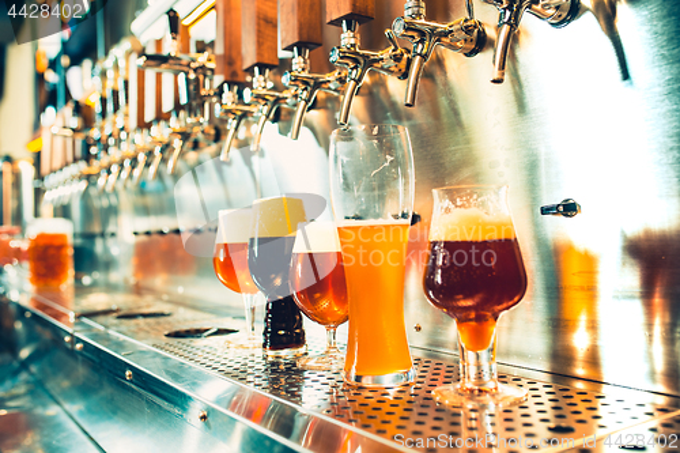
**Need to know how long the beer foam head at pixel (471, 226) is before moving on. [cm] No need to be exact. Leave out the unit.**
7

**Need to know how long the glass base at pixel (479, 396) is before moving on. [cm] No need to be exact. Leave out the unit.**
8

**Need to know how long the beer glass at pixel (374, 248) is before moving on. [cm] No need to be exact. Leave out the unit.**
23

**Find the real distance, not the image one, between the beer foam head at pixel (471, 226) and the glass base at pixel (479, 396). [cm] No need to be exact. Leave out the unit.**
14

